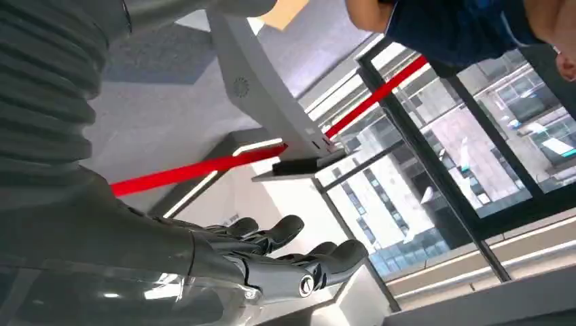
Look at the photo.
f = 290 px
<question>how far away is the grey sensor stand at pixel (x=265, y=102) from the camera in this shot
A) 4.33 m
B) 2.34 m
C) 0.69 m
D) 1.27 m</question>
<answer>D)</answer>
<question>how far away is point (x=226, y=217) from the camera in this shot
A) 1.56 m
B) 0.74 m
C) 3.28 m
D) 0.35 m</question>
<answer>C)</answer>
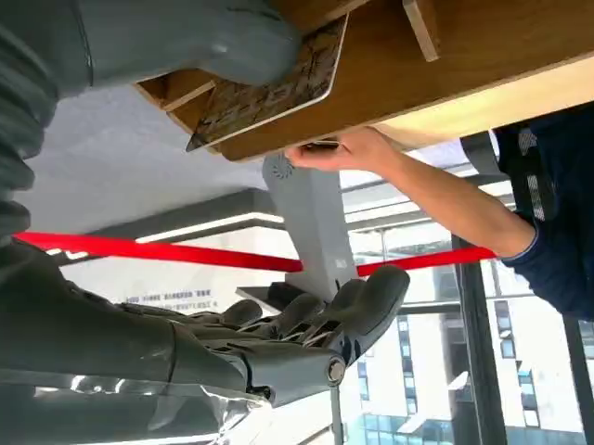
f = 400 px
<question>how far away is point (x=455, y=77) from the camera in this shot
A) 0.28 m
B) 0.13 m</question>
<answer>B)</answer>
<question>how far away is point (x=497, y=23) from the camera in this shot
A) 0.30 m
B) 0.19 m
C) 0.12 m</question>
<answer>C)</answer>
